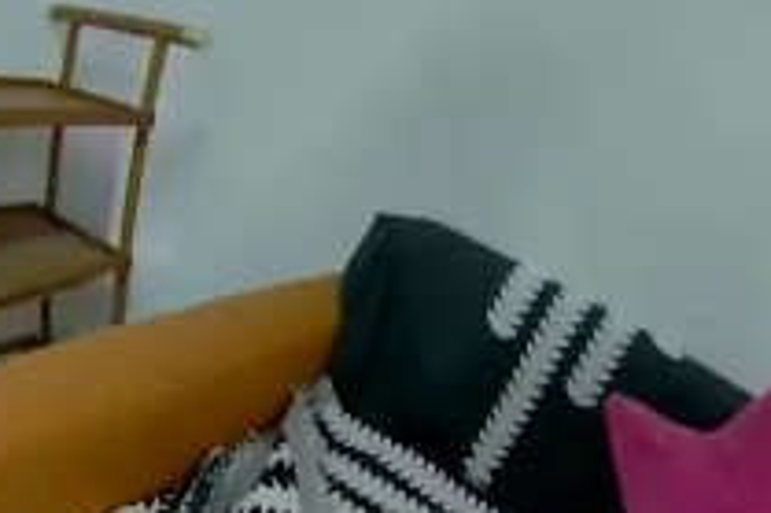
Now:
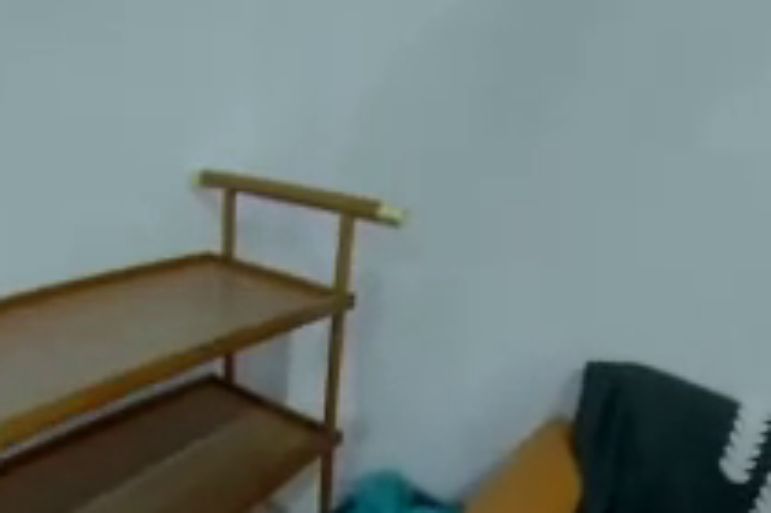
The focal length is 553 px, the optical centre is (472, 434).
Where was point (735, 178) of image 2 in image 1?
[541, 37]
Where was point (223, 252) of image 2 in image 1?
[60, 80]
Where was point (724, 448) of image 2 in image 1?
[494, 301]
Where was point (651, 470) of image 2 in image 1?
[414, 313]
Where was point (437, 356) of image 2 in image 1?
[247, 203]
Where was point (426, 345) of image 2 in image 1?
[238, 191]
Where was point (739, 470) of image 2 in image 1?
[506, 325]
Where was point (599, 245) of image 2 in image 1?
[405, 94]
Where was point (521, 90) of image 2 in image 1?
out of view
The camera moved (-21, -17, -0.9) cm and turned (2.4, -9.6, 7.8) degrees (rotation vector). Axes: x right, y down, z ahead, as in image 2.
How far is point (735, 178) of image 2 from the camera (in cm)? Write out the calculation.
Match in image 1: (541, 37)
Lens distortion: too large to triangulate
Depth by eye ≈ 62.7 cm
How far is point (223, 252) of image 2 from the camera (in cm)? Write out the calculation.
Match in image 1: (60, 80)
Lens distortion: too large to triangulate
Depth by eye ≈ 82.6 cm
